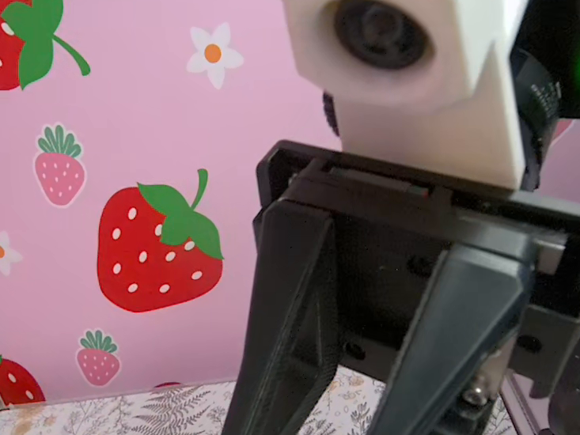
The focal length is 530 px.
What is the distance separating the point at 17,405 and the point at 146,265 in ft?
1.102

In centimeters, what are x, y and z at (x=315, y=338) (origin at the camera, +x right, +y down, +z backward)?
(0.7, 3.5, -15.9)

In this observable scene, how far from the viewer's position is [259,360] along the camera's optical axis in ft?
0.432

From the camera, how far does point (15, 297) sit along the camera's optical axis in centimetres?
72.7

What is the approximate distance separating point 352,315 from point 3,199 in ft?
2.100

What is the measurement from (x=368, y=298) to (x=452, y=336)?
0.150 feet

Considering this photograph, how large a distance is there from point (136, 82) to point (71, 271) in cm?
25.9

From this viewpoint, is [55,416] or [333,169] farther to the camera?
[55,416]

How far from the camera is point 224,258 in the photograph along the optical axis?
0.682 meters

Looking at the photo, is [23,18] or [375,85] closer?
[375,85]

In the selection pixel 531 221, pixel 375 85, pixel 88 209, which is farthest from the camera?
pixel 88 209

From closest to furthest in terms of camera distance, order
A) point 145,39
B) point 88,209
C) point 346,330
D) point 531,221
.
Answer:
1. point 531,221
2. point 346,330
3. point 145,39
4. point 88,209

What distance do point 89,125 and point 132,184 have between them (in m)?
0.081

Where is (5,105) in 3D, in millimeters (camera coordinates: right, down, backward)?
(-344, -123, -639)

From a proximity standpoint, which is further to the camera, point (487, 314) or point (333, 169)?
point (333, 169)

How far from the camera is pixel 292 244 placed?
0.147 metres

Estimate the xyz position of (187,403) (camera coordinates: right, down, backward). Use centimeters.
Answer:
(-13.1, 22.3, -64.9)

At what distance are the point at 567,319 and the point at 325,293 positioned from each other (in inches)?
2.70

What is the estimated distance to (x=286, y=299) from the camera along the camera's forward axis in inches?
5.47

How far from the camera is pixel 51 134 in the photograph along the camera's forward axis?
0.646 meters

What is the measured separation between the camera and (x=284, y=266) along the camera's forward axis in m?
0.144

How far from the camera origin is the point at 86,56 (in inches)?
24.16

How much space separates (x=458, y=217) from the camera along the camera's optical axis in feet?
0.470
